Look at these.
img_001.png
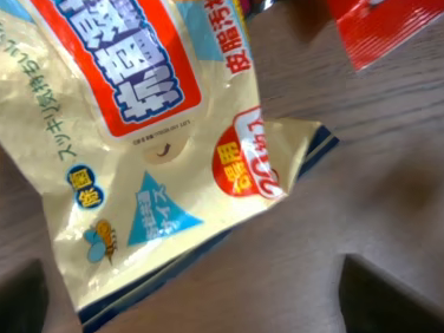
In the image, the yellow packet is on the left.
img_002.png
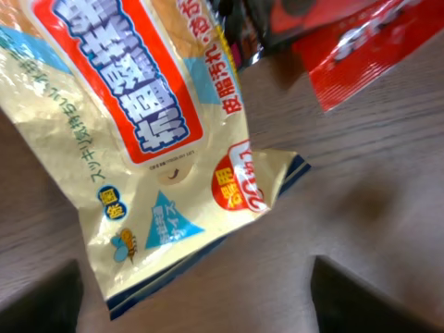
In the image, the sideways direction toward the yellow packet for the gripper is left.
